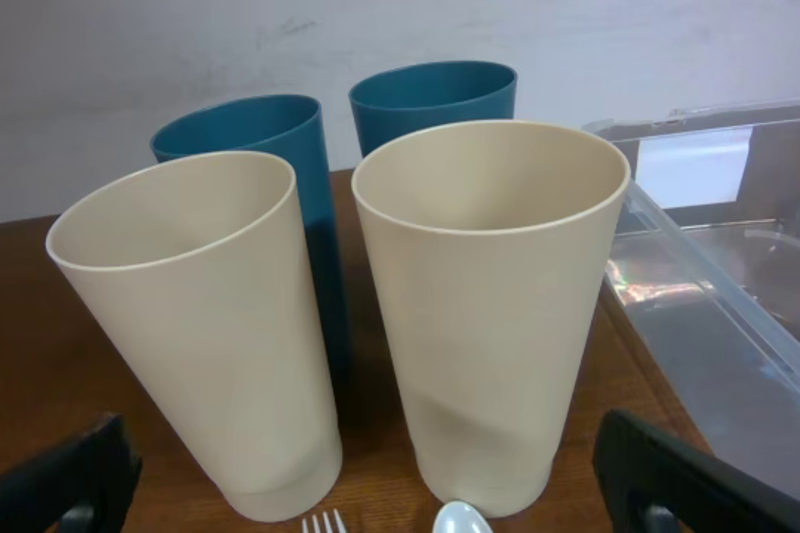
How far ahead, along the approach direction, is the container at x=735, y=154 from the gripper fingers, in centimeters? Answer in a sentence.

In the pointing direction, the distance still to close between the jaws and the container at x=735, y=154 is 29.2cm.

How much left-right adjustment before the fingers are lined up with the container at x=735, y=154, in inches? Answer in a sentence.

The sideways correction needed to align the end effector with the container at x=735, y=154 is 10.9in right.

